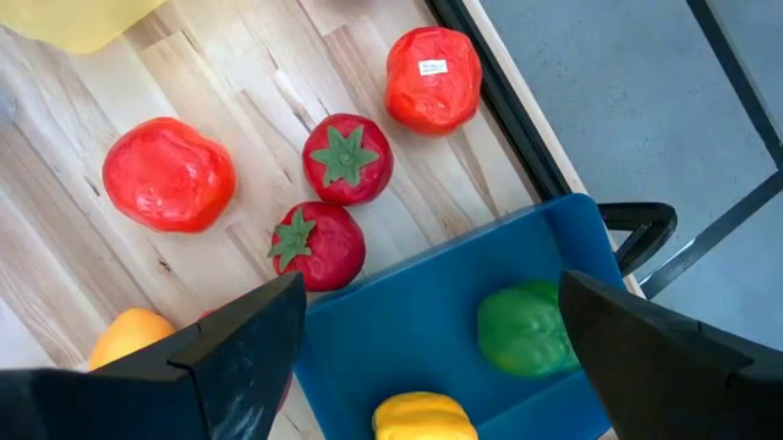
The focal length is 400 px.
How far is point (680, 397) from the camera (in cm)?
6.7
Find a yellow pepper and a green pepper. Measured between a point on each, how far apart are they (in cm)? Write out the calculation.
Yellow pepper: at (422, 418), depth ≈ 29.1 cm
Green pepper: at (526, 328), depth ≈ 28.8 cm
Gap in the image plane ≈ 10.1 cm
Depth gap = 29.1 − 28.8 = 0.3 cm
Total distance = √(gap in the image plane² + depth gap²) = √(10.1² + 0.3²) = 10.1 cm
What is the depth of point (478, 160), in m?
0.36
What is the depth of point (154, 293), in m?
0.31
